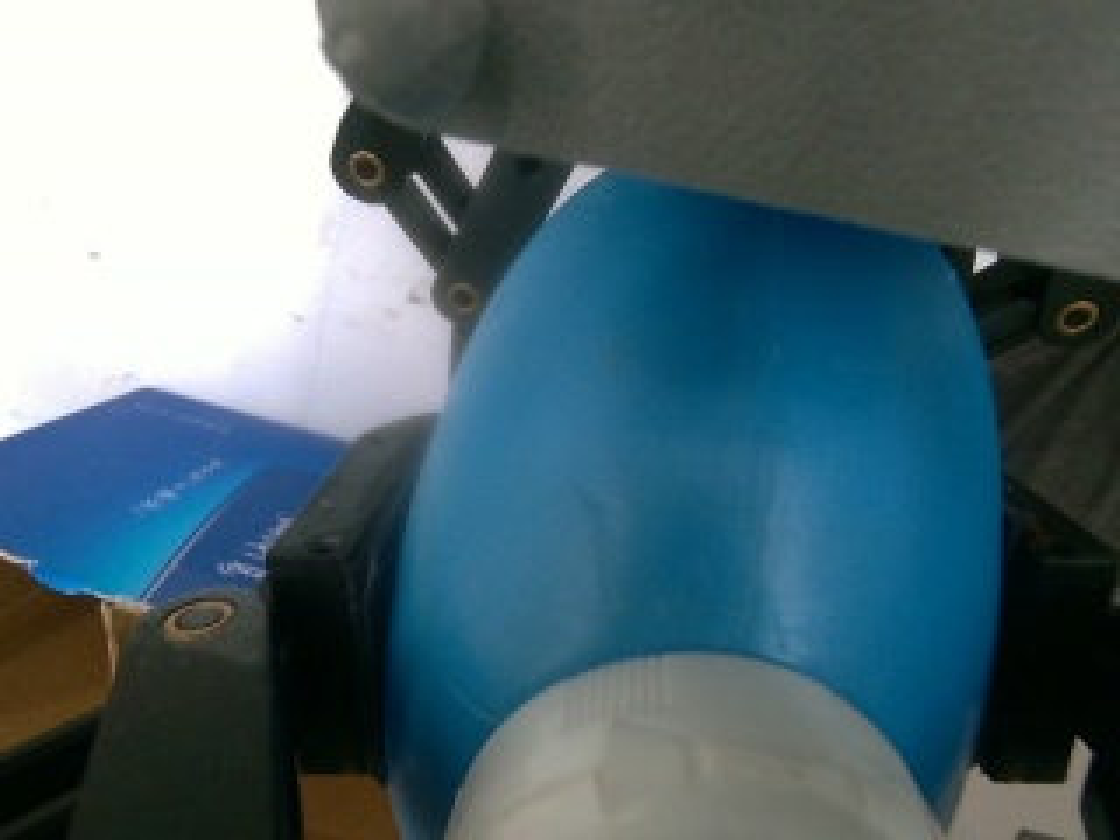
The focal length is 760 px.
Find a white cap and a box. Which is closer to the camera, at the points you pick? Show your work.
White cap: at (691, 754), depth ≈ 5.3 cm
Box: at (78, 516), depth ≈ 25.5 cm
Compare the depths: 5.3 < 25.5
Closer: white cap
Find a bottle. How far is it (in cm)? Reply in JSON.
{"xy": [708, 435], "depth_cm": 6.9}
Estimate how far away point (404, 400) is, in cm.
37.3
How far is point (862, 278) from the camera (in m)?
0.08
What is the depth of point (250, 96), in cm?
33.5
